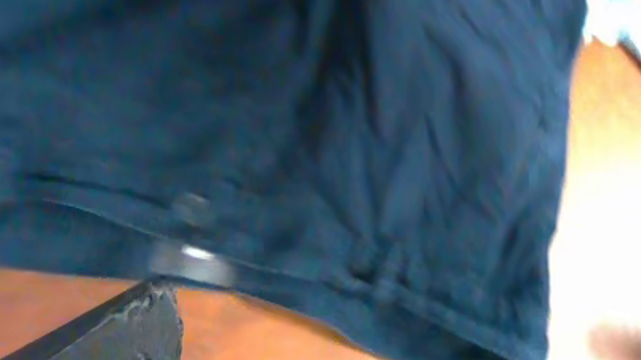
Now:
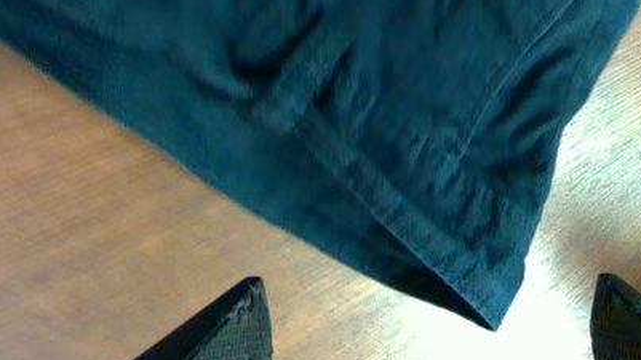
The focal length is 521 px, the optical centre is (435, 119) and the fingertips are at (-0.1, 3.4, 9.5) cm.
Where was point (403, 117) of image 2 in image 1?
[444, 275]
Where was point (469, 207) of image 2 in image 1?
[497, 312]
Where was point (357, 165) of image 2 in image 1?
[429, 305]
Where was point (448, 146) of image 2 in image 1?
[474, 283]
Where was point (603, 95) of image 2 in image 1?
[569, 227]
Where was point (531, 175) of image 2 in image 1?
[531, 285]
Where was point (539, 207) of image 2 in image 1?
[543, 301]
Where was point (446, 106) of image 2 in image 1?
[465, 262]
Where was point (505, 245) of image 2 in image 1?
[527, 327]
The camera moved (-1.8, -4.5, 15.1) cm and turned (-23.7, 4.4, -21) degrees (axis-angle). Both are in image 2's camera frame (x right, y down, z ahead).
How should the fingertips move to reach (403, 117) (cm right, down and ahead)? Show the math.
In image 1: (444, 275)
Lens distortion: small
With the camera's turn undone = (444, 275) rotated by (23.7, -4.4, 21) degrees = (389, 45)
Shift in y = 45 − 117 = -72 px
Pixels from centre = 45 − 119 = -74 px
Depth = (focal length × move down − pixels from centre × move ahead) ÷ shift = (521 × (-4.5) − (-74) × 15.1) ÷ (-72) = (-2344.5 − (-1117.4)) ÷ (-72) = -1227.1 ÷ (-72) = 17.0 cm
Right of the camera = (x − centre x) × depth ÷ focal length = (403 − 435) × 17.0 ÷ 521 = -1.0 cm
Down from the camera = (y − centre y) × depth ÷ focal length = (117 − 119) × 17.0 ÷ 521 = -0.1 cm
From the fingertips = (right, down, depth) − fingertips = (-1.0, -0.1, 17.0) − (-0.1, 3.4, 9.5) = (-0.9, -3.5, 7.5) cm
Is that point where the fingertips would close? no
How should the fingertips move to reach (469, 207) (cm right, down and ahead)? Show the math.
In image 1: (497, 312)
Lens distortion: small
With the camera's turn undone = (497, 312) rotated by (23.7, -4.4, 21) degrees = (424, 94)
Shift in y = 94 − 207 = -113 px
Pixels from centre = 94 − 119 = -25 px
Depth = (focal length × move down − pixels from centre × move ahead) ÷ shift = (521 × (-4.5) − (-25) × 15.1) ÷ (-113) = (-2344.5 − (-377.5)) ÷ (-113) = -1967 ÷ (-113) = 17.4 cm
Right of the camera = (x − centre x) × depth ÷ focal length = (469 − 435) × 17.4 ÷ 521 = 1.1 cm
Down from the camera = (y − centre y) × depth ÷ focal length = (207 − 119) × 17.4 ÷ 521 = 2.9 cm
From the fingertips = (right, down, depth) − fingertips = (1.1, 2.9, 17.4) − (-0.1, 3.4, 9.5) = (1.2, -0.5, 7.9) cm
Is that point where the fingertips would close? no
